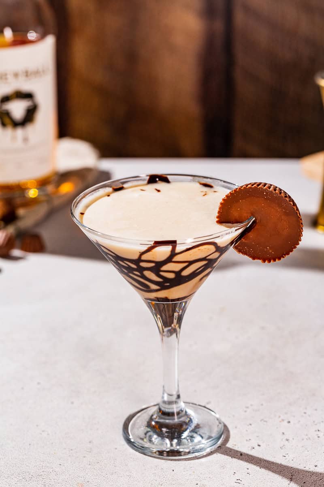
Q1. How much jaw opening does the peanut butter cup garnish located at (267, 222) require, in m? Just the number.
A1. 0.05

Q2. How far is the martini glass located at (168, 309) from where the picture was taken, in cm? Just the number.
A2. 62

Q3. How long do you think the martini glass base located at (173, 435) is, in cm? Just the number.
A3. 6

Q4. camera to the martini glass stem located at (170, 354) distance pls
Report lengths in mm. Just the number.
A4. 629

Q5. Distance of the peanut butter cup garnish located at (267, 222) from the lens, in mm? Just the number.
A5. 598

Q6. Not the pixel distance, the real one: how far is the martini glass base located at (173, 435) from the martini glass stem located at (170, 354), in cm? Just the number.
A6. 5

